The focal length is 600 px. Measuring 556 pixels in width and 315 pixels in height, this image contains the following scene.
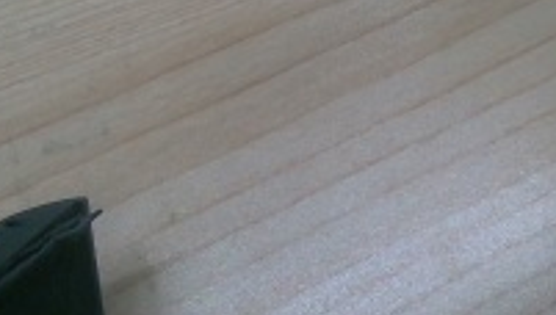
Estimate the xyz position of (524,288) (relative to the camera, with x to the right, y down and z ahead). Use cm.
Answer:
(4.1, 2.2, 9.7)

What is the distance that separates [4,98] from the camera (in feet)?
0.404

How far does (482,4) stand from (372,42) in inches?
1.02

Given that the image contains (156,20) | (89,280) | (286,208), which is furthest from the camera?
(156,20)

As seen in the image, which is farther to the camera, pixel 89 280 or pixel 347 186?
pixel 347 186

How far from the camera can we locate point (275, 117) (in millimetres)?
117

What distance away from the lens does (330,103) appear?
0.383 ft

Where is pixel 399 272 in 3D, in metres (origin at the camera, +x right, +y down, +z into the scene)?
(0.021, 0.020, 0.100)

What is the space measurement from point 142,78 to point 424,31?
58mm

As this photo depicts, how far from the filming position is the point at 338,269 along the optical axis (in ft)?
0.332

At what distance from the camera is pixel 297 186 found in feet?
0.359

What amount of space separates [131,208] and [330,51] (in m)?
0.050

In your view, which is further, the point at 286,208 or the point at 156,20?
the point at 156,20

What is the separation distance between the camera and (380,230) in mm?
104

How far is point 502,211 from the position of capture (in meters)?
0.104

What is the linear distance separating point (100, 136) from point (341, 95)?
0.153 ft

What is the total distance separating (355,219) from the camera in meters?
0.105

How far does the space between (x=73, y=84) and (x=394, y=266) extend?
0.073m

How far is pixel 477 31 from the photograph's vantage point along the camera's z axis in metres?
0.123

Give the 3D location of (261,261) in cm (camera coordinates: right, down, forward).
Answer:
(-0.3, 1.8, 10.3)

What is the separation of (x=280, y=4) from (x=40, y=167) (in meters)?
0.058

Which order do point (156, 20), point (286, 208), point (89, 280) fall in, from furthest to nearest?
point (156, 20) → point (286, 208) → point (89, 280)
